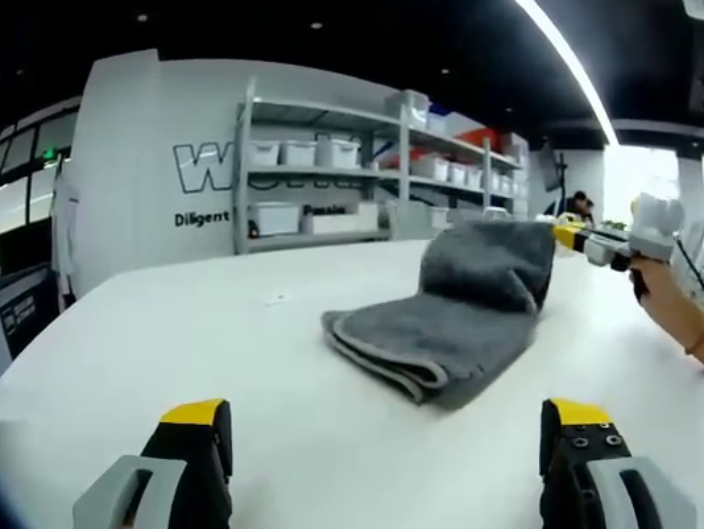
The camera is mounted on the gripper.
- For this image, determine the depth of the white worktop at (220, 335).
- 304 millimeters.
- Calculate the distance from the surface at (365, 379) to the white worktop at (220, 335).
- 191 millimeters.
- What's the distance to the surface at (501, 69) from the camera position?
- 2553 millimeters.
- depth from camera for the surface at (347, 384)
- 212 millimeters.
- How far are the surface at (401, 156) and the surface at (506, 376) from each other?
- 2626 millimeters.
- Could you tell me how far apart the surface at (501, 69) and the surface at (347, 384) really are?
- 3973 millimeters.
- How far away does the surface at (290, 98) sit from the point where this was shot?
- 2538 millimeters.
